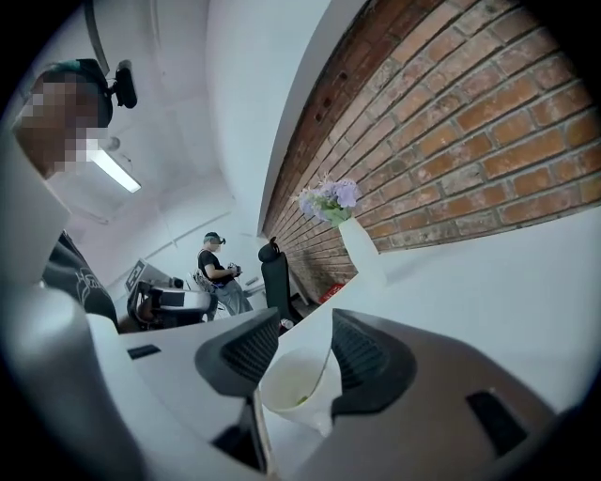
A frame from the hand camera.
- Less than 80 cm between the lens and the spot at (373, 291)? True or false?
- True.
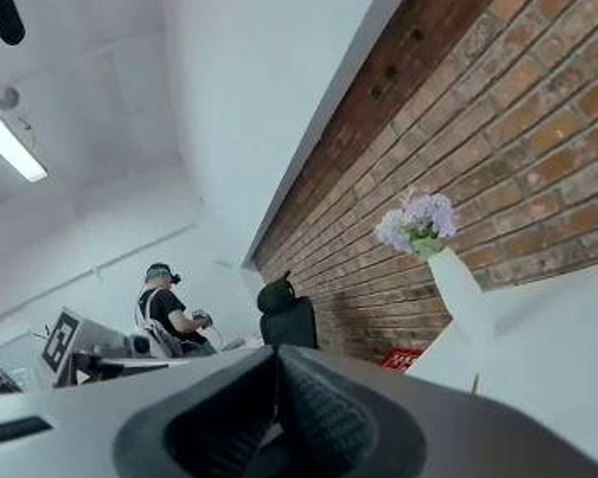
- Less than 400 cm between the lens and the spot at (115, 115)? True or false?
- True.
